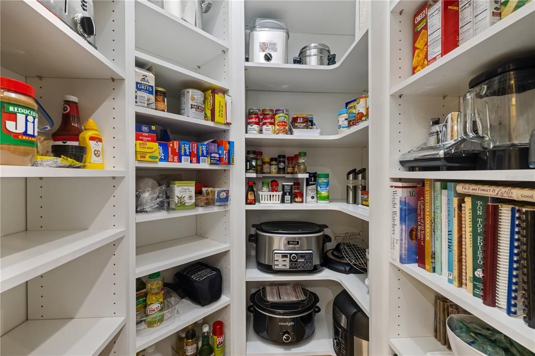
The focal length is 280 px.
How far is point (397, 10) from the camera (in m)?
1.089
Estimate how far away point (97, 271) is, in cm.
106.3
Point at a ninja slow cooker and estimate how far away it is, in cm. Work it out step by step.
Location: (289, 246)
Edge pixels: (248, 240), (330, 241)
Size in pixels = sqrt((330 - 248)^2 + (241 - 240)^2) = 82 px
Actual size ≈ 43.2 cm
Depth = focal length * actual size / size in pixels = 280 * 43.2 / 82 = 147.5 cm
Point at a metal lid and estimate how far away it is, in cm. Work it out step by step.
Location: (290, 227)
Edge pixels: (256, 226), (326, 226)
Size in pixels = 326 - 256 = 70 px
Actual size ≈ 39.2 cm
Depth = focal length * actual size / size in pixels = 280 * 39.2 / 70 = 156.8 cm
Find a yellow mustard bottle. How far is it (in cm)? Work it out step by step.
Location: (92, 146)
Edge pixels: (89, 118), (95, 169)
Size in pixels = sqrt((95 - 89)^2 + (169 - 118)^2) = 51 px
Actual size ≈ 18.3 cm
Depth = focal length * actual size / size in pixels = 280 * 18.3 / 51 = 100.5 cm
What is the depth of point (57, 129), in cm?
99.2
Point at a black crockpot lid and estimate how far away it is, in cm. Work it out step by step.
Location: (285, 306)
Edge pixels: (252, 304), (316, 304)
Size in pixels = 316 - 252 = 64 px
Actual size ≈ 34.5 cm
Depth = focal length * actual size / size in pixels = 280 * 34.5 / 64 = 150.9 cm
